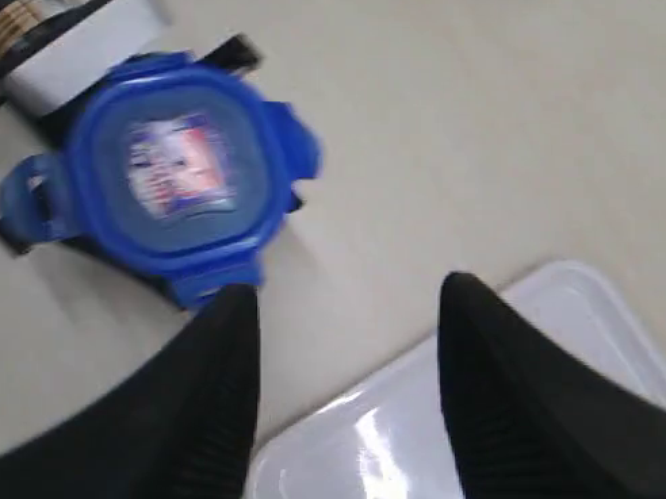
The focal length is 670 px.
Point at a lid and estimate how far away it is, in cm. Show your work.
Position in the image: (180, 175)
Endpoints: (155, 59), (199, 270)
Apparent size = √((199 - 155)² + (270 - 59)²) = 216 px
True size ≈ 9.5 cm
Distance from the camera = focal length · true size / apparent size = 670 · 9.5 / 216 = 29.5 cm
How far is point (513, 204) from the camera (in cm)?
47.7
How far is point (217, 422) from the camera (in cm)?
8.6
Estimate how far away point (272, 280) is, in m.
0.440
